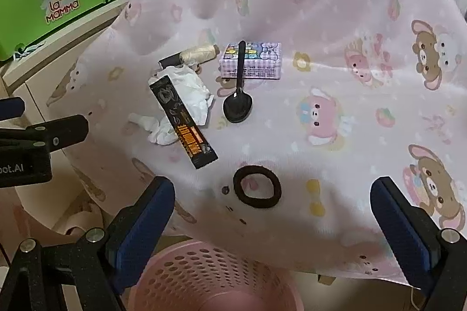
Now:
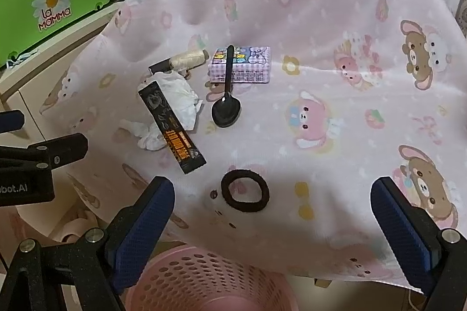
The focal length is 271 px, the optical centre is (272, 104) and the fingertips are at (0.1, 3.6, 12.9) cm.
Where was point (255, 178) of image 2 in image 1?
[267, 174]
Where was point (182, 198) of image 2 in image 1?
[192, 193]
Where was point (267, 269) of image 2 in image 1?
[273, 264]
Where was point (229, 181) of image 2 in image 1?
[241, 177]
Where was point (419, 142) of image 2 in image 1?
[429, 141]
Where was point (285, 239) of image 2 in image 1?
[295, 235]
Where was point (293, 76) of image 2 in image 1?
[304, 72]
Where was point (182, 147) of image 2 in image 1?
[194, 142]
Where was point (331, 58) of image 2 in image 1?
[342, 55]
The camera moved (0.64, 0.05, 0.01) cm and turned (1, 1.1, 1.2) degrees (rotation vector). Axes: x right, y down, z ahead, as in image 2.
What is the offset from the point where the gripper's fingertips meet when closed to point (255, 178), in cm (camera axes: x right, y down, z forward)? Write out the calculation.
In image 1: (267, 174)
Lens distortion: small
Corrected for the turn = (267, 174) rotated by (-1, -1.1, -1.2) degrees = (263, 179)
Disparity in x = 263 - 255 = 8 px, too small to triangulate
Estimated depth ~ 21.0 cm
Right of the camera = (x - centre x) * depth / focal length = (255 - 272) * 21.0 / 271 = -1.3 cm
Down from the camera = (y - centre y) * depth / focal length = (178 - 104) * 21.0 / 271 = 5.7 cm
From the fingertips = (right, down, depth) - fingertips = (-1.3, 5.7, 21.0) - (0.1, 3.6, 12.9) = (-1.4, 2.1, 8.1) cm
Would closing now pinch that exact spot? no
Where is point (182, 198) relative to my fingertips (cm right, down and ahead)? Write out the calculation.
In image 1: (192, 193)
Lens distortion: too large to triangulate
Estimated depth ~ 20.7 cm
Right of the camera ~ -7.6 cm
Down from the camera ~ 7.8 cm
From the fingertips = (right, down, depth) - fingertips = (-7.6, 7.8, 20.7) - (0.1, 3.6, 12.9) = (-7.7, 4.2, 7.8) cm
Would closing now pinch that exact spot? no
